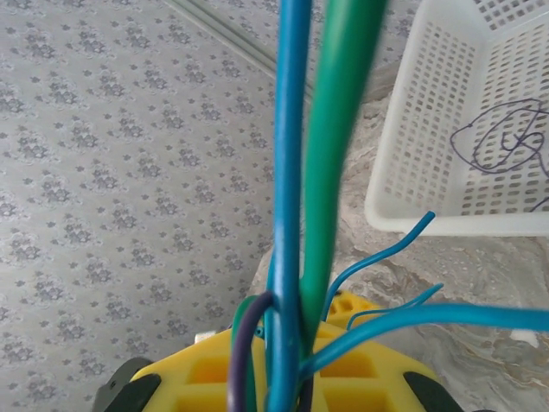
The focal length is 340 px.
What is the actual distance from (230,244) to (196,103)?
1.076ft

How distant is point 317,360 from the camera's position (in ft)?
0.217

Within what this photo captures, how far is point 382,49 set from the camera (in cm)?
64.7

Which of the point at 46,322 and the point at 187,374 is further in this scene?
the point at 46,322

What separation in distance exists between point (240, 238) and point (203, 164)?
0.632 feet

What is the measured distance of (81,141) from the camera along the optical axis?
2.119 ft

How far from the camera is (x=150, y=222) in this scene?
70.5 centimetres

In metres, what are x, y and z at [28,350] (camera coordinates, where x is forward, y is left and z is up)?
(0.612, 0.449, -0.264)

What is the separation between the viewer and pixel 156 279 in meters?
0.712

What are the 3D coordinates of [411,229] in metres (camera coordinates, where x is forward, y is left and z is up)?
(0.306, -0.124, -0.021)

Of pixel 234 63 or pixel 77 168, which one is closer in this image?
pixel 77 168

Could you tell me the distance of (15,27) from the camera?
597 millimetres

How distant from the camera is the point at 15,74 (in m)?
0.598

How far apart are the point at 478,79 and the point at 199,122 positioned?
0.535 m

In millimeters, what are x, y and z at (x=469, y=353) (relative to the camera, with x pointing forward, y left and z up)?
(318, -187, -141)

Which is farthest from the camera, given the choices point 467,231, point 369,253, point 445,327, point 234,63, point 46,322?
point 234,63

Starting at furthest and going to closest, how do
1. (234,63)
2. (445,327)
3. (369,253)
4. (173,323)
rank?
(234,63)
(173,323)
(369,253)
(445,327)

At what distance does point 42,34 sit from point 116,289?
498 mm

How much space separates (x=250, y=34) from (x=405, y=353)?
70.5cm

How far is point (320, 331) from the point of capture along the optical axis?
0.082 meters

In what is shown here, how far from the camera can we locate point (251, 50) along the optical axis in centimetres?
78.2

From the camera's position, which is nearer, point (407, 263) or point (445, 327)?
point (445, 327)

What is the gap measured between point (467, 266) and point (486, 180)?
0.322 feet
